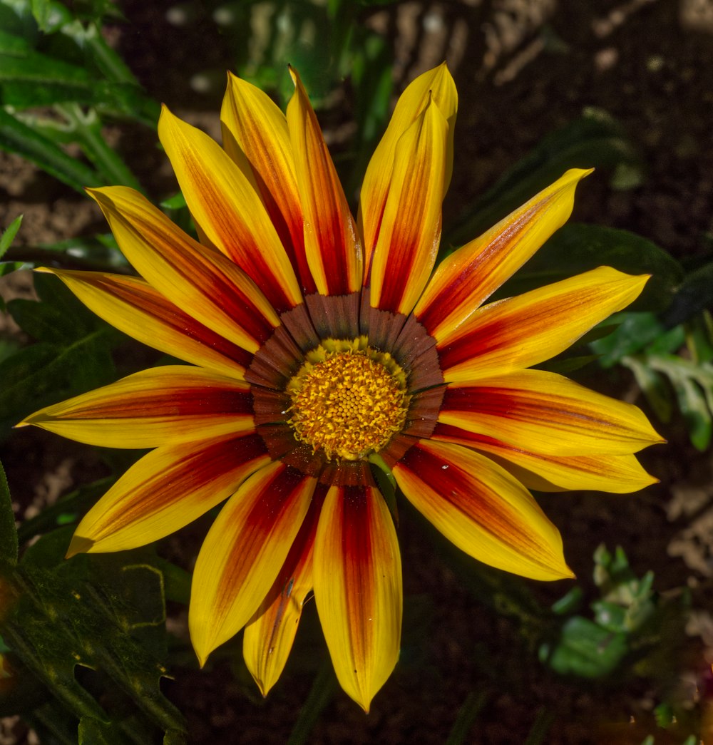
Question: Would you say the yellow petal @ column 152, row 410 sits under 0.3 meters away from the camera? Yes or no?
Answer: yes

Question: Distance of the yellow pollen disc @ column 348, row 400 from the lens?
Answer: That's 0.167 meters.

Question: How far is the green leaf @ column 548, row 168 from where the picture was taken?
Answer: It's 0.193 meters away.

Question: How far away from the viewer does point column 172, row 80 sit?
Answer: 0.234 meters or so.

Question: Taking depth into account, what's the distance between the yellow petal @ column 152, row 410 and the yellow pollen disc @ column 348, row 400?
Answer: Best guess: 0.031 meters.

Question: What is the depth value of point column 59, row 197?
Answer: The camera is 0.231 meters from point column 59, row 197.

